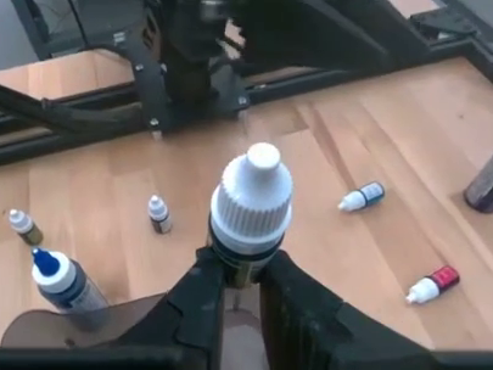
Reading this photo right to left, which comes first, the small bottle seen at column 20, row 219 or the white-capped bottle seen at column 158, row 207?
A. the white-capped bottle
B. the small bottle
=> A
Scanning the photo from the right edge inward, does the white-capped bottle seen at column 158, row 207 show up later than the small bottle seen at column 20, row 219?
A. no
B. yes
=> A
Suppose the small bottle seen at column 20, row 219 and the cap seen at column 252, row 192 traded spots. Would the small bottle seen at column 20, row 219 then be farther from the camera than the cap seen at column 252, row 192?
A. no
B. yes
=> A
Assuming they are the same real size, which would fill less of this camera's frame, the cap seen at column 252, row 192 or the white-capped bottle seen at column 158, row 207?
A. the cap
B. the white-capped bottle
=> B
